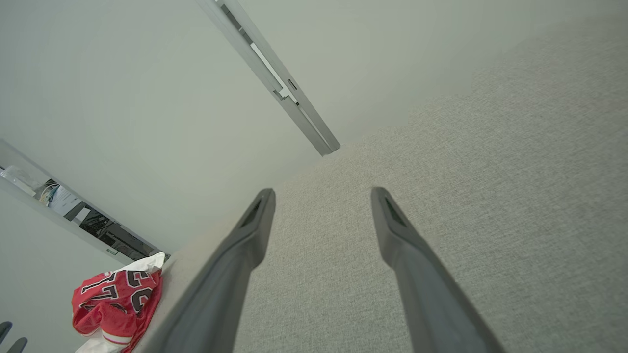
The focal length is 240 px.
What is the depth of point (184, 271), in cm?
50.7
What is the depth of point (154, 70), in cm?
70.5
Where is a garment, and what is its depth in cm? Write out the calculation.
Pixel: (118, 299)
Opposite edges: (81, 285), (151, 315)
Span in the image = sqrt((151 - 81)^2 + (315 - 285)^2) = 76 px
Physical span ≈ 13.4 cm
Depth = focal length * physical span / span in the image = 240 * 13.4 / 76 = 42.3 cm
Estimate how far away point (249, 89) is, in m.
0.72
